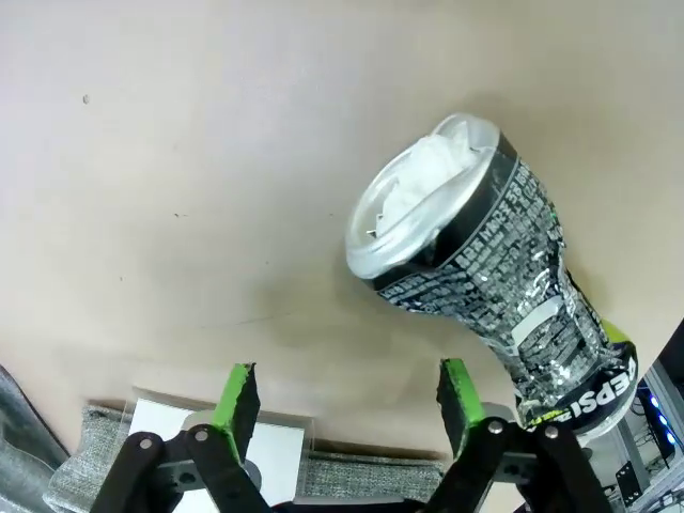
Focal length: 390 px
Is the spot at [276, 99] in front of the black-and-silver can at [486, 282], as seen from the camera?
nope
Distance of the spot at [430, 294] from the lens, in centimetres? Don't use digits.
nine centimetres
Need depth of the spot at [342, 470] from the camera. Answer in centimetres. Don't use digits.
twenty-one centimetres
